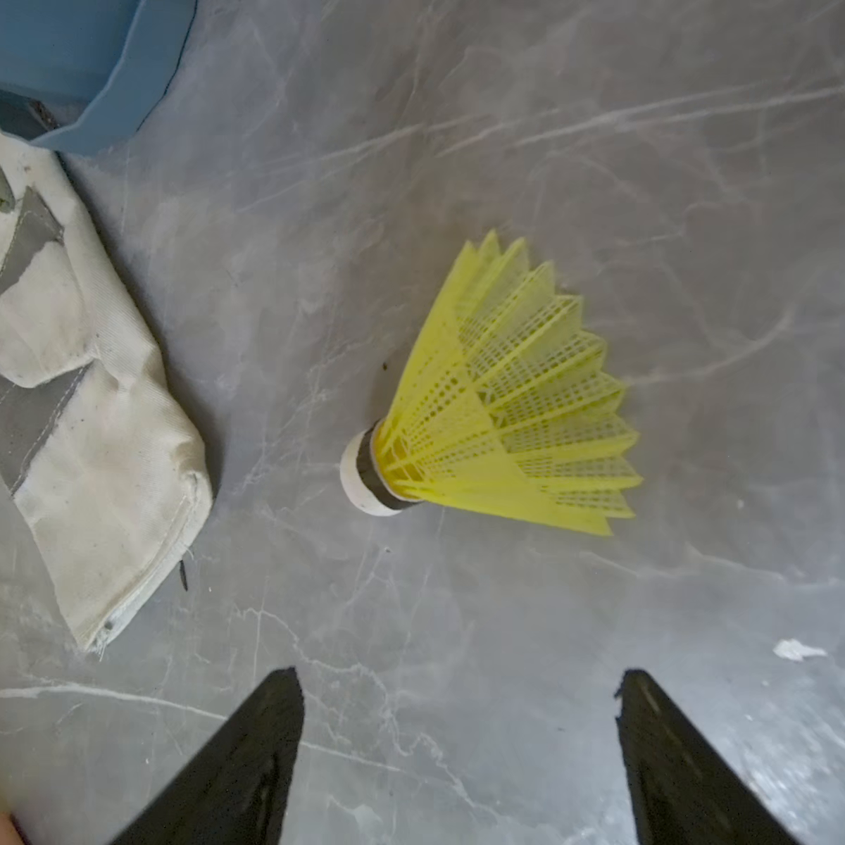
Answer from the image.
how far away is the neon yellow shuttlecock from the gripper's fingertips in x, y and z? use inches and camera axes x right, y down, z forward, measuring from the fingertips.
=> (0.8, -2.3, 1.4)
Determine the vector, in inches, from the camera's origin to the soiled white-and-grey work glove, with components along x right, y down, z forward.
=> (-8.2, -2.2, 8.9)
